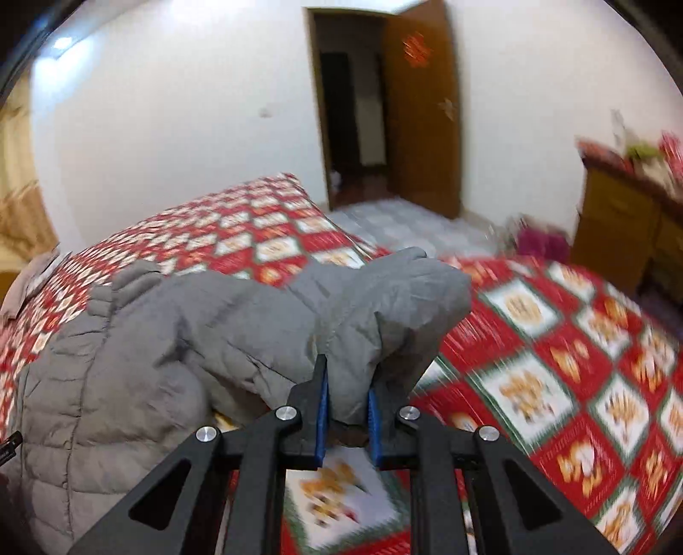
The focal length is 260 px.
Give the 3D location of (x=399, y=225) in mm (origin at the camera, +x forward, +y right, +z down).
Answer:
(2069, 452, -561)

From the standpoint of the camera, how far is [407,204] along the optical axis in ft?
8.294

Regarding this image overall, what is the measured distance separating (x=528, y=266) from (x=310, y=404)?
1.321 feet

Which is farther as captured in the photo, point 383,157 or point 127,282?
point 383,157

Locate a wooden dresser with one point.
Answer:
(619, 231)

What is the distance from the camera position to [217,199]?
1.023 meters

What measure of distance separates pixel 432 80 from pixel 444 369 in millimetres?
2257

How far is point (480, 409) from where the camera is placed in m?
0.183

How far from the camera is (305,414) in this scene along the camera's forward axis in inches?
3.07

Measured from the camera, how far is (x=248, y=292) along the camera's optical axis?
1.070 feet

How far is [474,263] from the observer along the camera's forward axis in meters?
0.370

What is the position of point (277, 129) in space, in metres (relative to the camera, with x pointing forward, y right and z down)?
(1.837, -0.559, -1.373)

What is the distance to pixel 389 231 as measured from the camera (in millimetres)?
1987

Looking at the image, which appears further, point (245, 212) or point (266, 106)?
point (266, 106)

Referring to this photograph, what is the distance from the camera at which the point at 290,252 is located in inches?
18.80

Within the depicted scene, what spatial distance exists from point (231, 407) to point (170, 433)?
6.6 cm

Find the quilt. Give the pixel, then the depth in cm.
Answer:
(555, 342), 22.4 cm

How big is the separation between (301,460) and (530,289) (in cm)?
35.7

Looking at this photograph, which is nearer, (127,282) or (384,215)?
(127,282)

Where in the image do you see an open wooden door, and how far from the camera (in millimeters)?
(423, 128), 1883 millimeters
